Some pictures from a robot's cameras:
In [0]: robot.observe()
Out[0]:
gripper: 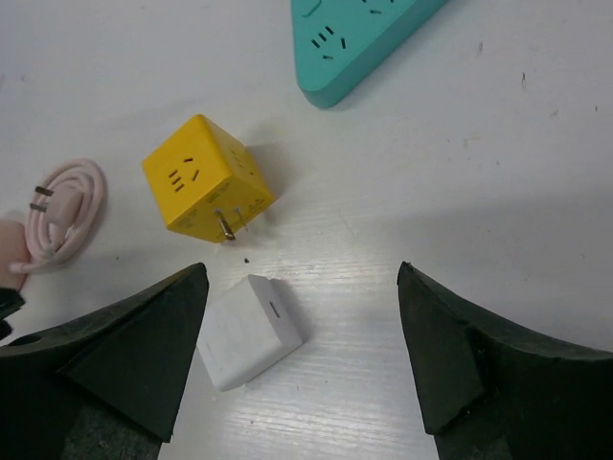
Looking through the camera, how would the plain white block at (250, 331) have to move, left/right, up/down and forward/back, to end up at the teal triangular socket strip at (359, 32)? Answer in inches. right 2.7 inches, up 7.6 inches and forward 0.6 inches
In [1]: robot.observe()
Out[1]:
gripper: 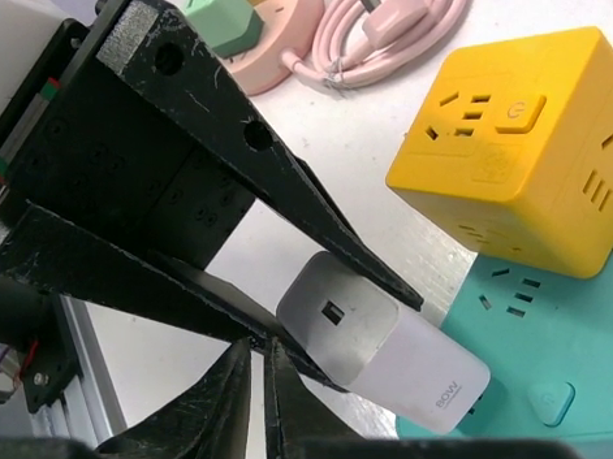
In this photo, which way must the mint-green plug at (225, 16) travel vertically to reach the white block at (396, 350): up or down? down
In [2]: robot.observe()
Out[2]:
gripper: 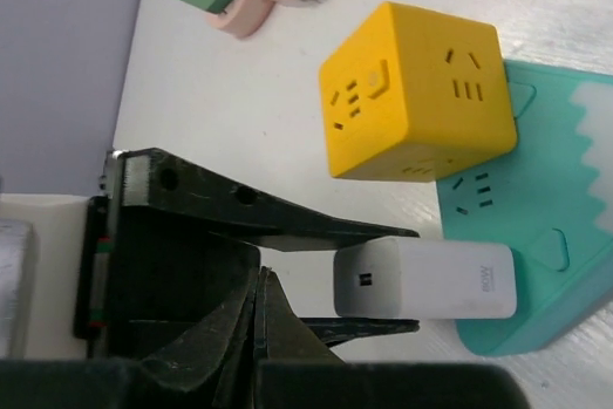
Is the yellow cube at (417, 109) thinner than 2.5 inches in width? no
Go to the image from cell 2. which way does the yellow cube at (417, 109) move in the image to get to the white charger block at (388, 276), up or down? down
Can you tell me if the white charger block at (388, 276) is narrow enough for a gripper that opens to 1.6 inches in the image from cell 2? yes
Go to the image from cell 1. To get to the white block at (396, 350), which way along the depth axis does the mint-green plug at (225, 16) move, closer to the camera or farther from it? closer
